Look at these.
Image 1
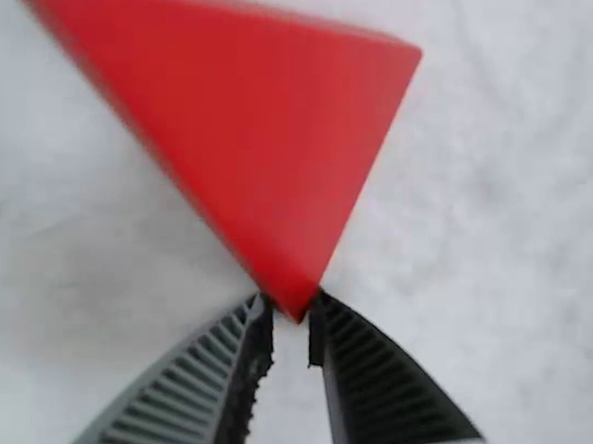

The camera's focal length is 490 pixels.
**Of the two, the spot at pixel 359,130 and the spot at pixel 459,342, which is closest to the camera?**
the spot at pixel 359,130

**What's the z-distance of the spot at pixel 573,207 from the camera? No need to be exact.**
11 centimetres

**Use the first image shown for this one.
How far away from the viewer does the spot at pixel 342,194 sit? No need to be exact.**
10 centimetres

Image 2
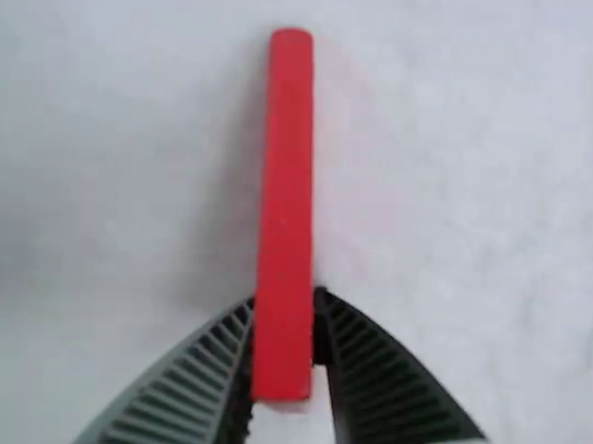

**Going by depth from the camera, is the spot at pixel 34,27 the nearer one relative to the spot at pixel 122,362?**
yes

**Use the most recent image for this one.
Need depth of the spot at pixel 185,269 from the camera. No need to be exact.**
12 centimetres

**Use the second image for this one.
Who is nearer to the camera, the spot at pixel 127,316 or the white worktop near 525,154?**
the white worktop near 525,154

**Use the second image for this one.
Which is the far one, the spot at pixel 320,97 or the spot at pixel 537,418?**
the spot at pixel 537,418

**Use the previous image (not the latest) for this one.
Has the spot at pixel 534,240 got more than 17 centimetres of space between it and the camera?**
no

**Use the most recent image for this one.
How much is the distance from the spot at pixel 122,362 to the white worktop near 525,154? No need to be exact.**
11 centimetres

